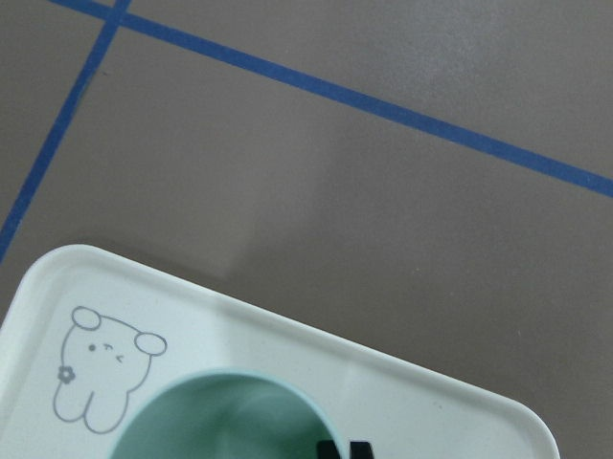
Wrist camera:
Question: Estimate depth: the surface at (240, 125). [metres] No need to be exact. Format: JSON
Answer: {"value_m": 0.27}

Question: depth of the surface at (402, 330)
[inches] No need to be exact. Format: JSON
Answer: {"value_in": 10}

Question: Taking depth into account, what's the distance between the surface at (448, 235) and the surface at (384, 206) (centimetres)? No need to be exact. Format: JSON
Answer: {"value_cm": 4}

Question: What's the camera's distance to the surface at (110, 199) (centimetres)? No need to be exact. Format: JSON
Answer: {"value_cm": 27}

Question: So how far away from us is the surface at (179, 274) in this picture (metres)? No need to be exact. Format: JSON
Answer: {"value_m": 0.26}

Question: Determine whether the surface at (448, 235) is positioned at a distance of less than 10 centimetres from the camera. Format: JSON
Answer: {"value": false}

